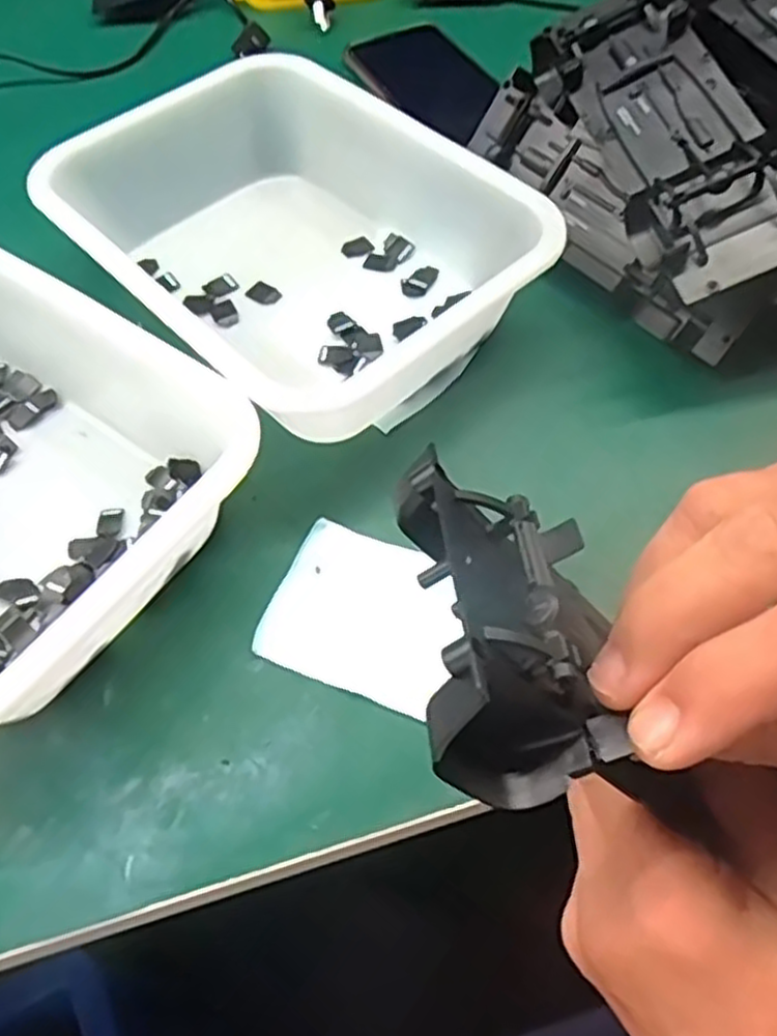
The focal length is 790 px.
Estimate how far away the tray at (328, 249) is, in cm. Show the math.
Endpoints: (137, 107), (460, 377)
Physical span: about 22.5 cm
Span in the image = sqrt((460 - 137)^2 + (377 - 107)^2) = 421 px
Depth = focal length * physical span / span in the image = 790 * 22.5 / 421 = 42.2 cm
